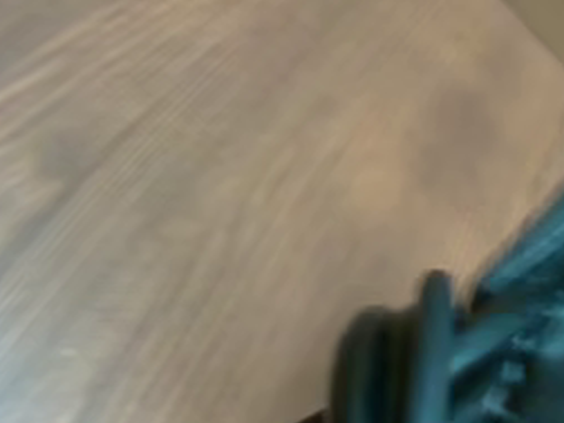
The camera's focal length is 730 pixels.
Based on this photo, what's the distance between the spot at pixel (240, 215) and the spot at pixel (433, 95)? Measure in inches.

Approx. 10.3 inches

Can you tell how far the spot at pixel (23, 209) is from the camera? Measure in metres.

Approx. 0.456 metres

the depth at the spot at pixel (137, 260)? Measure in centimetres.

Approx. 47.5 centimetres

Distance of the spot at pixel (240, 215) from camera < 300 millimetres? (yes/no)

No

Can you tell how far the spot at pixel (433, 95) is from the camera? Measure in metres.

Approx. 0.687 metres

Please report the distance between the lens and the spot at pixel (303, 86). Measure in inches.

Approx. 24.0 inches

